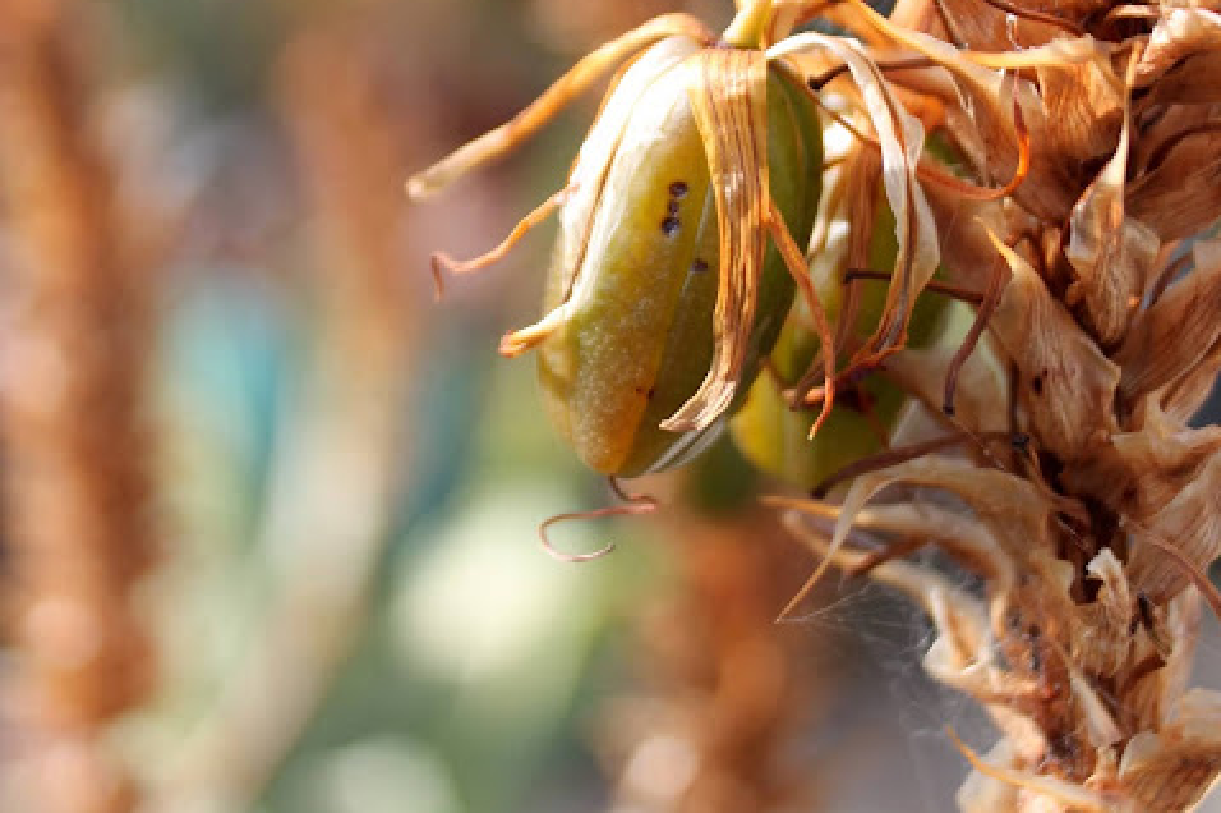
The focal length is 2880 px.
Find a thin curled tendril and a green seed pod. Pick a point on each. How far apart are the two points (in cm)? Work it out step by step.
Thin curled tendril: at (586, 515), depth ≈ 15.5 cm
Green seed pod: at (673, 254), depth ≈ 14.9 cm
Gap in the image plane ≈ 1.5 cm
Depth gap = 15.5 − 14.9 = 0.6 cm
Total distance = √(gap in the image plane² + depth gap²) = √(1.5² + 0.6²) = 1.6 cm
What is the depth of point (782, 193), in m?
0.15
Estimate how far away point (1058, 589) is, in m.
0.15
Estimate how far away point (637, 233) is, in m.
0.15
